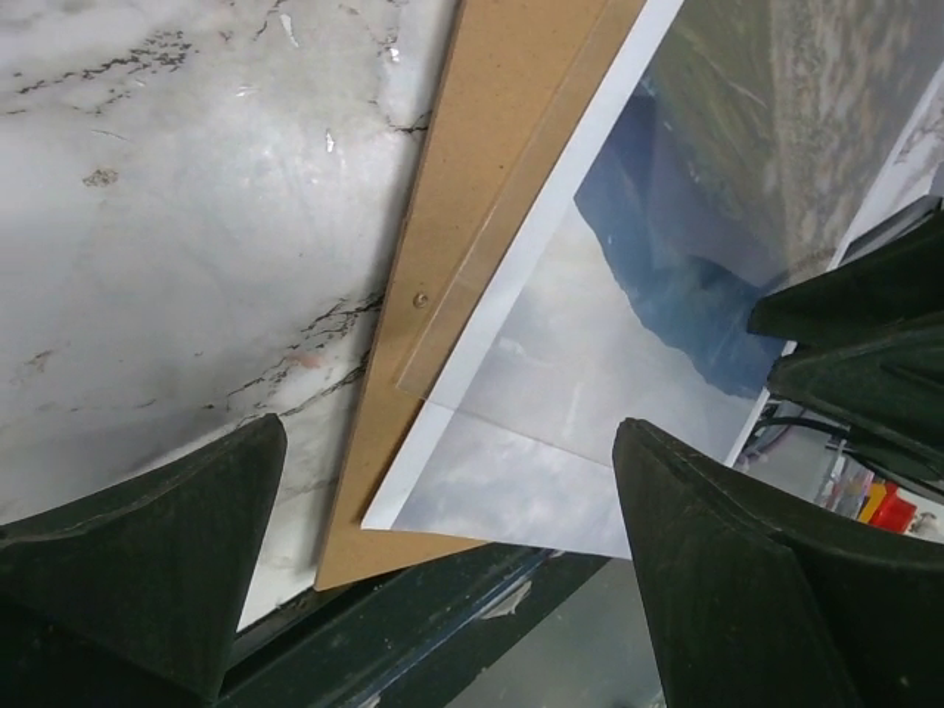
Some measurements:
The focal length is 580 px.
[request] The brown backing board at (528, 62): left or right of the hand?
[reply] right
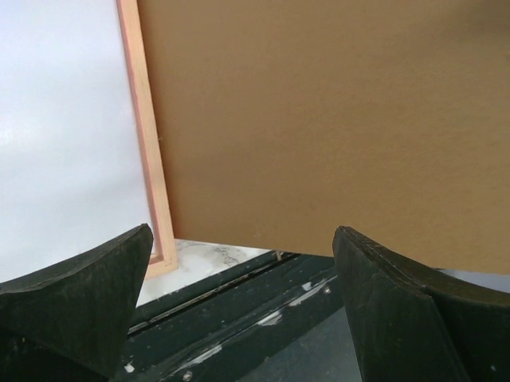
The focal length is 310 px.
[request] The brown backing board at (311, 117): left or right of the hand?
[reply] right
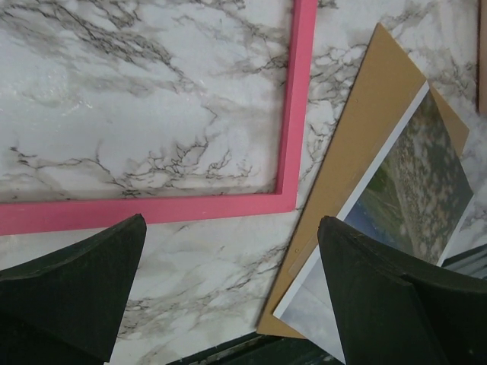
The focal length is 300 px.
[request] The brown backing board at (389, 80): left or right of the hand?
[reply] right
